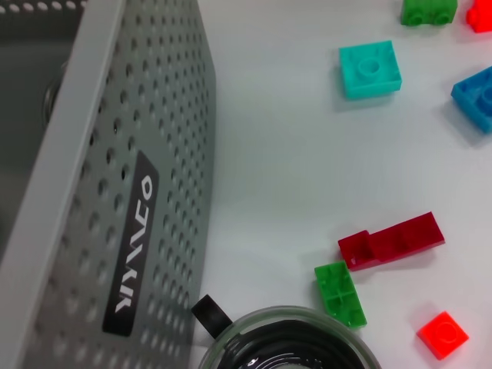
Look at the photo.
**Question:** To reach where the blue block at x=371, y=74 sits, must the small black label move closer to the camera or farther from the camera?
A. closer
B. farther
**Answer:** B. farther

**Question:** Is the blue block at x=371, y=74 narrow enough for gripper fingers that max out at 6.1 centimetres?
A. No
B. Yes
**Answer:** B. Yes

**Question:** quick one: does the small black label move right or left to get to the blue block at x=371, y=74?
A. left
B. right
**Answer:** B. right

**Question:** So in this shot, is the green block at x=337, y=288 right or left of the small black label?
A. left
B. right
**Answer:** B. right

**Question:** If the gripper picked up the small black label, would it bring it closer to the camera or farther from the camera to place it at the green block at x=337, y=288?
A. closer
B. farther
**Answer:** B. farther

